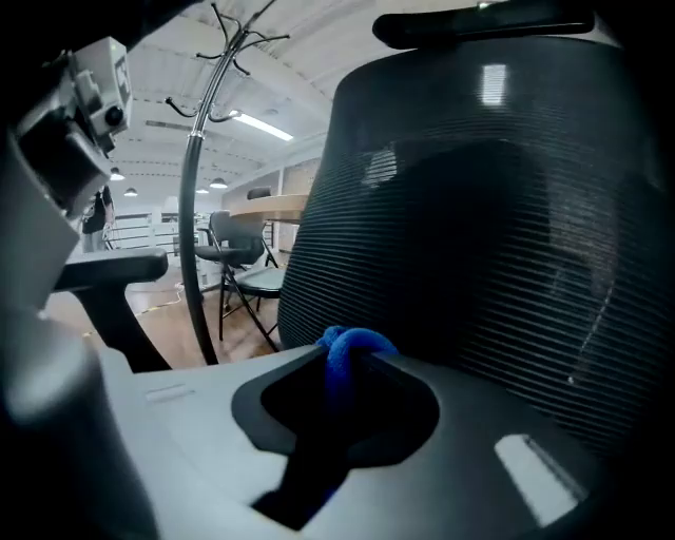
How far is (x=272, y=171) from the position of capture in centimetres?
406.7

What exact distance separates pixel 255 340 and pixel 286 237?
143.02 inches

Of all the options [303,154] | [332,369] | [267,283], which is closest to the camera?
[332,369]

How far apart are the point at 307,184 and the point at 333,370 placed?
4.083 m

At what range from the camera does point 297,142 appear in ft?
9.831

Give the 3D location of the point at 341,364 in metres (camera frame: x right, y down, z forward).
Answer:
(0.001, 0.062, 0.091)

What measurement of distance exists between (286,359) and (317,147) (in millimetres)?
4220

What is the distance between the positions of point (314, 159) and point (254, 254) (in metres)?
2.967

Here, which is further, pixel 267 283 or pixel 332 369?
pixel 267 283

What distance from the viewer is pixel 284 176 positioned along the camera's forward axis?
12.930ft

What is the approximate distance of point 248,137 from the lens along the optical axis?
8.891 ft

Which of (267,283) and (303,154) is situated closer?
(267,283)

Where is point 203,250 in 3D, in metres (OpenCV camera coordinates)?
(-1.134, -0.132, 1.072)

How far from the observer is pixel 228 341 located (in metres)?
0.896

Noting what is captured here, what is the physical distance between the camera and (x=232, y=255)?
1.197 m

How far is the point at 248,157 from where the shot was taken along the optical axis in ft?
11.936

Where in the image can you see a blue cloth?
[357, 345]

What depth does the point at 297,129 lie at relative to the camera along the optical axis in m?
2.733
